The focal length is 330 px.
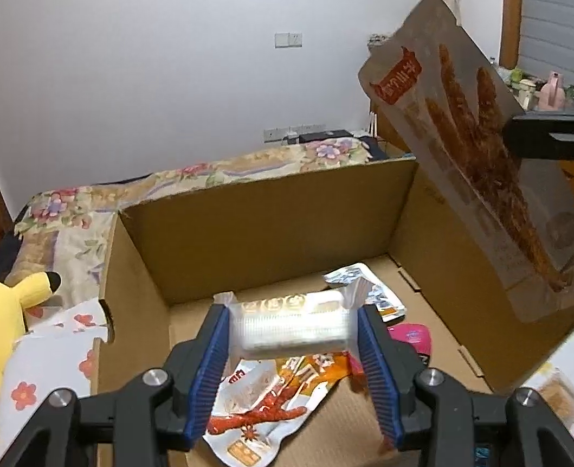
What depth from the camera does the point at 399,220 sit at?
14.37 inches

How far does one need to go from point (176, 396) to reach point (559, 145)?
15.1cm

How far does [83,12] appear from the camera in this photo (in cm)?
121.1

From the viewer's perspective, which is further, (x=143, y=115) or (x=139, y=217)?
(x=143, y=115)

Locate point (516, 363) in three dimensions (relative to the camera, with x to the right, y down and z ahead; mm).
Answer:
(189, 109, 213)

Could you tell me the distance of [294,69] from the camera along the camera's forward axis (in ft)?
6.009

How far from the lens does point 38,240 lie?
81.9 centimetres

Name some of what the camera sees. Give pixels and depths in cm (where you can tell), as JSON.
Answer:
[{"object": "silver packet", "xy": [363, 288]}, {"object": "small white wrapped snack", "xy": [290, 326], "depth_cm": 11.2}, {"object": "open cardboard box", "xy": [255, 215], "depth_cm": 30.5}, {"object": "orange-and-white chicken-feet packet", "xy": [265, 410], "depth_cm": 22.4}, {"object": "tall beige fried-stick snack bag", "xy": [477, 160], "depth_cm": 13.5}]

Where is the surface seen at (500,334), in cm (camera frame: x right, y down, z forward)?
(18.2, 8.7, 23.4)

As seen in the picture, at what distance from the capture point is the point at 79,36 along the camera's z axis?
4.186 feet

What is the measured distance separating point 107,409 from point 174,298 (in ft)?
0.893

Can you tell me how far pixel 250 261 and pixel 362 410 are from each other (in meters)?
0.177

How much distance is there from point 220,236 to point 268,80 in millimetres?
1763

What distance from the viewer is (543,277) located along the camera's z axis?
13.4 centimetres

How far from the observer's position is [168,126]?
1769 millimetres

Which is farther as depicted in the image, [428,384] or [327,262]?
[327,262]

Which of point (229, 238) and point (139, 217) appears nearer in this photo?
point (139, 217)

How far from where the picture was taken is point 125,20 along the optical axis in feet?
4.377
